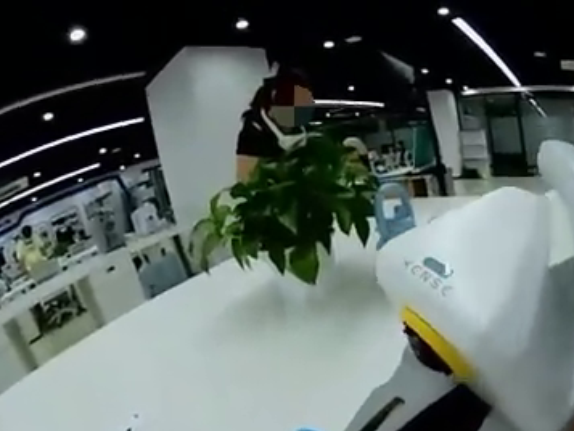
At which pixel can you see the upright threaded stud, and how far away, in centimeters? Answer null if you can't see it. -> null
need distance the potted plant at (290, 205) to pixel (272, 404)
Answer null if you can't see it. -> The distance is about 32.8 cm.
